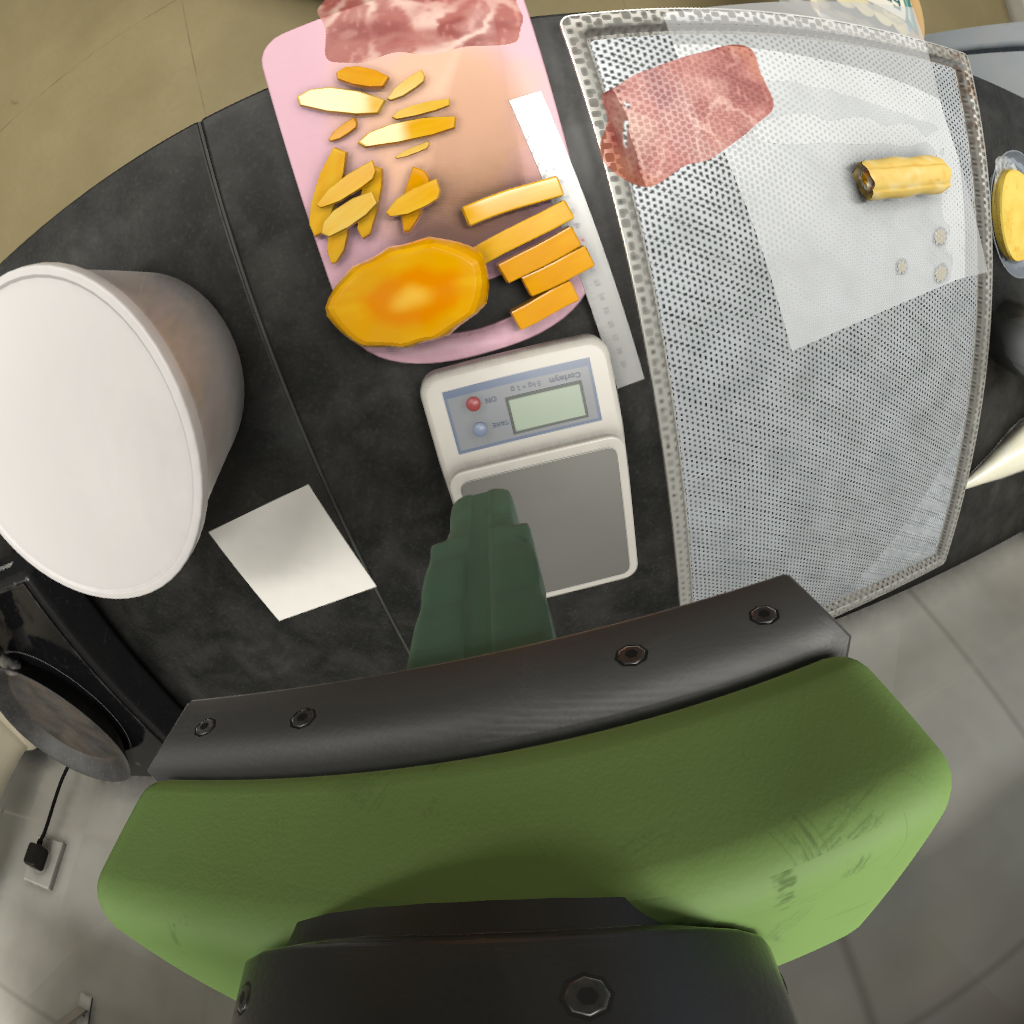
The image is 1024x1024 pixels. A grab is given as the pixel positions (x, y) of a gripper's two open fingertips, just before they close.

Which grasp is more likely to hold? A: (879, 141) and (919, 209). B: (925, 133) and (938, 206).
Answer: A

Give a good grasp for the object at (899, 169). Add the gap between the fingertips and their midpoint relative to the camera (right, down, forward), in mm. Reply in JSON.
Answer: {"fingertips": [[893, 143], [905, 208]], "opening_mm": 56, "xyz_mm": [312, -270, 253]}

